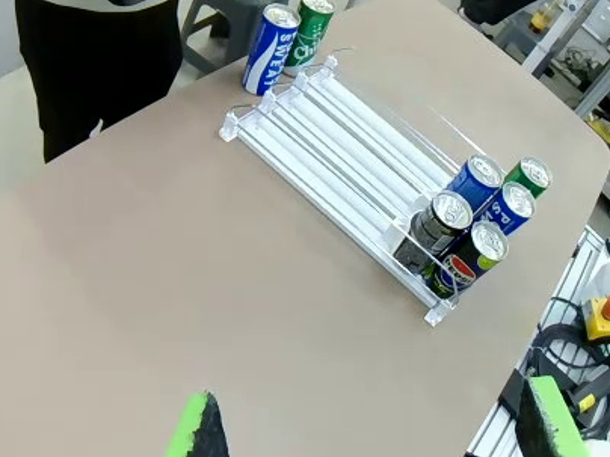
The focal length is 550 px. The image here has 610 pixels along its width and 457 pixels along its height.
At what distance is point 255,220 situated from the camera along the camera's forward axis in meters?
0.666

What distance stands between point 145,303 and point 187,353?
0.071 metres

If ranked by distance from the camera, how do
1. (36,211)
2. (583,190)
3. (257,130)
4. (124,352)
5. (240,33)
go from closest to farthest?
(124,352)
(36,211)
(257,130)
(583,190)
(240,33)

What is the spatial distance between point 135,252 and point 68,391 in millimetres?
173

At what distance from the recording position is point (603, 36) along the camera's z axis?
3.128 meters

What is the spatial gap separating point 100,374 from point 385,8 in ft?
2.869

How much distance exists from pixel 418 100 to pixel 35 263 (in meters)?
0.656

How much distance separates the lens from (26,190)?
1.928 ft

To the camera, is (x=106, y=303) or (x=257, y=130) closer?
(x=106, y=303)

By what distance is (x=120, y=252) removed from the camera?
1.924ft

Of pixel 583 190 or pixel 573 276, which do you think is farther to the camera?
pixel 573 276

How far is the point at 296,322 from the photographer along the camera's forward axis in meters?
0.611

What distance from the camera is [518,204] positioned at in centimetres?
62.7

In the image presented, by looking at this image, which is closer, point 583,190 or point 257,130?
point 257,130

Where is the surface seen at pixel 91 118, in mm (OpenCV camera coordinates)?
(-446, -231, 1071)

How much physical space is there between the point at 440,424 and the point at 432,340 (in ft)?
0.354

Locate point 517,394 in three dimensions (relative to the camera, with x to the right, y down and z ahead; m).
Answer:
(0.340, 0.266, 0.807)

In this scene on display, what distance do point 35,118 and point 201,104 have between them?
1240 millimetres

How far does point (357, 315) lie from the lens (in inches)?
25.21

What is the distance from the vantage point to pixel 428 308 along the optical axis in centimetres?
67.9

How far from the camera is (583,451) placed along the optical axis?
0.096 meters

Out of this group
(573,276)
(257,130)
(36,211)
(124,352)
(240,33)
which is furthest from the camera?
(240,33)

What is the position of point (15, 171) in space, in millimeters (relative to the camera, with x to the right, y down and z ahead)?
(-915, -186, 1563)
